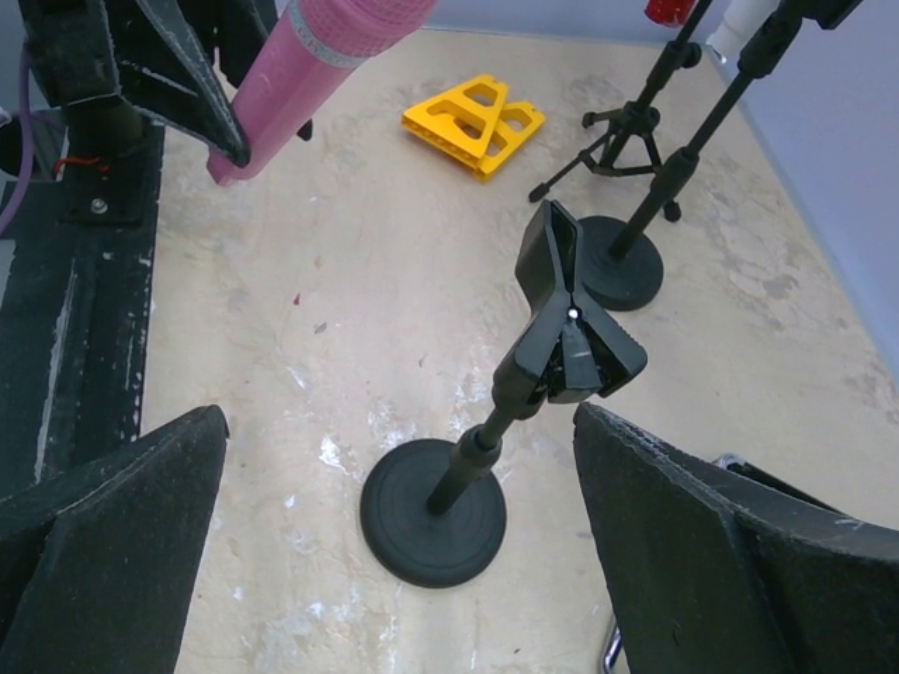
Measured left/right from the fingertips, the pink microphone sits 23 millimetres to the left.
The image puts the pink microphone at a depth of 213 millimetres.
